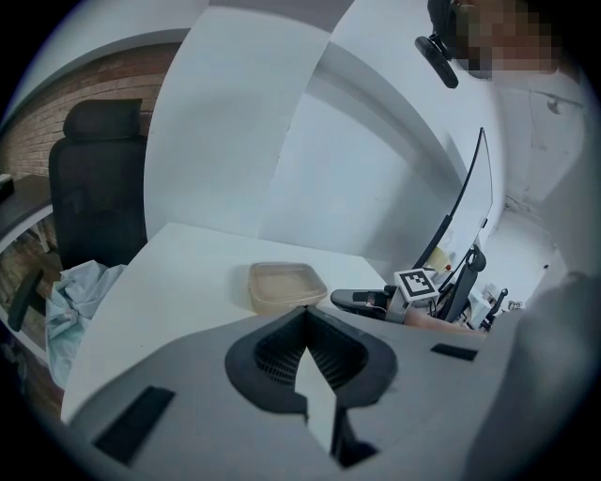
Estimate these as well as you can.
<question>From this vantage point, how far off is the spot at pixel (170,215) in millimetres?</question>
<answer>351</answer>
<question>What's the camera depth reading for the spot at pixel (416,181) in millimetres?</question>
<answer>731</answer>
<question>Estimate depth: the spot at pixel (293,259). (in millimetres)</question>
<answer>441</answer>
